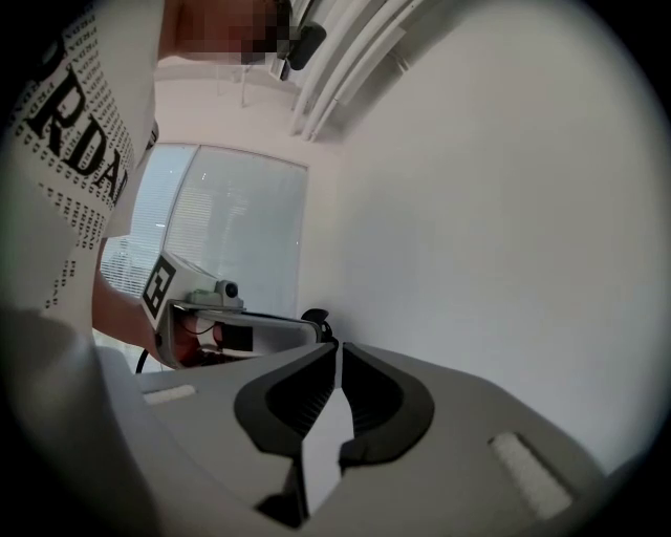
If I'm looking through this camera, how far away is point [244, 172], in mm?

1130

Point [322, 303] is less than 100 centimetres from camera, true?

no

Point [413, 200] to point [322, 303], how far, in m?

1.066

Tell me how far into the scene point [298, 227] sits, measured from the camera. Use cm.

132.4

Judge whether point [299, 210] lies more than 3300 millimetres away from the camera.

no

